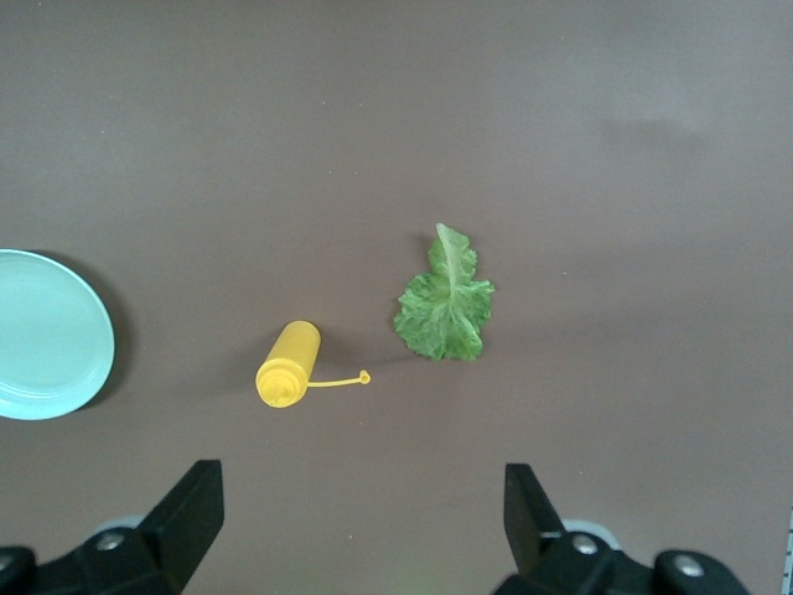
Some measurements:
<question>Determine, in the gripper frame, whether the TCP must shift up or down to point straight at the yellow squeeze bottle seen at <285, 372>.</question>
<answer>down</answer>
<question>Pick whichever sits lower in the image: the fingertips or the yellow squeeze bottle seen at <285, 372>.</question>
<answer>the fingertips</answer>
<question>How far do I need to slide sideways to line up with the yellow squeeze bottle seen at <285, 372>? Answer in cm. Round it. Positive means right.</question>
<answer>-9</answer>
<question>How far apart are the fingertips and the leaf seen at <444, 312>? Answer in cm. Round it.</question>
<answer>41</answer>
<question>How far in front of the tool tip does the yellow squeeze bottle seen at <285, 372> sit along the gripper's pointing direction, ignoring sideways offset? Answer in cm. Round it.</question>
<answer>27</answer>
